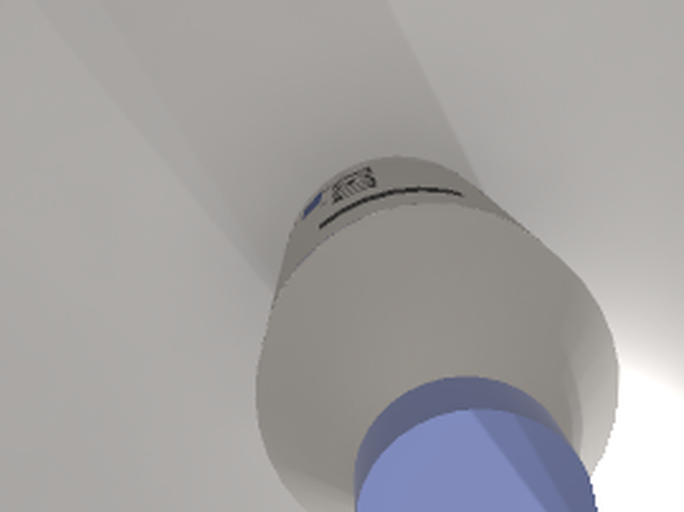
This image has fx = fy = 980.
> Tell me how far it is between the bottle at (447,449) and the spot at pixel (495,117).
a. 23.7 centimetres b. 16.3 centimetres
b.
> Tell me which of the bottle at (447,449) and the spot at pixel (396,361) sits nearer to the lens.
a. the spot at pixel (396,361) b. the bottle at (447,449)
b.
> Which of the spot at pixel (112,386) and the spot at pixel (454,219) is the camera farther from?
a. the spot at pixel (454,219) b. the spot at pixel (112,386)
b.
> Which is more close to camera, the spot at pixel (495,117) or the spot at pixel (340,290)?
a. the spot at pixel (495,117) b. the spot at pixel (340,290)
b.
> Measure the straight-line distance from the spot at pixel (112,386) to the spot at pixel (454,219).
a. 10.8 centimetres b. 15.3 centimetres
b.
